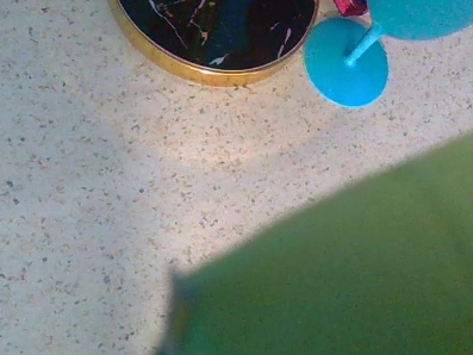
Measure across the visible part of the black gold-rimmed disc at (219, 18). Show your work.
Real size ≈ 14.0 cm
Endpoints: (117, 18), (313, 18)
Apparent size = 313 − 117 = 196 px
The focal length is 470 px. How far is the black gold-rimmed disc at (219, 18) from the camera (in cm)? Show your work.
Depth = focal length × real size ÷ apparent size = 470 × 14.0 ÷ 196 = 33.6 cm
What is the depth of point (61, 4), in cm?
31.0
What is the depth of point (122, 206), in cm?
30.7
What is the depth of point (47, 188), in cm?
29.4
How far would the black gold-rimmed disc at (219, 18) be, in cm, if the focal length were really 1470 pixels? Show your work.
Depth = focal length × real size ÷ apparent size = 1470 × 14.0 ÷ 196 = 105.0 cm
